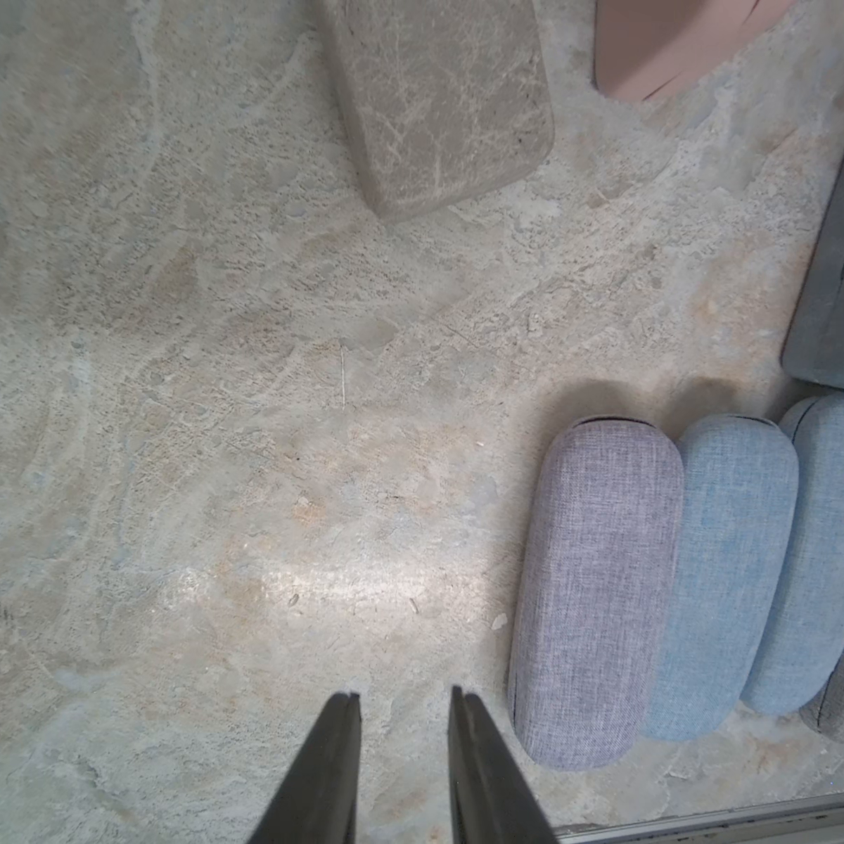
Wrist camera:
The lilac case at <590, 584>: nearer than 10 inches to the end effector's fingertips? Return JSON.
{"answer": true}

